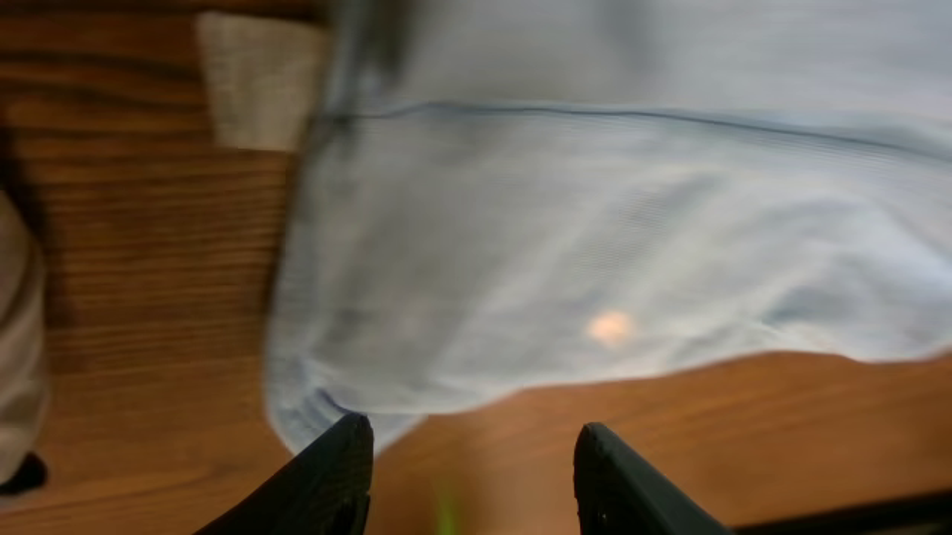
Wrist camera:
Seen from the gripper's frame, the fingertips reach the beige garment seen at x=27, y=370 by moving 4 inches left, 0 inches up and 0 inches forward.
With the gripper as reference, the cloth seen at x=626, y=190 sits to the right.
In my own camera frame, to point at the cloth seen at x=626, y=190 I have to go up.
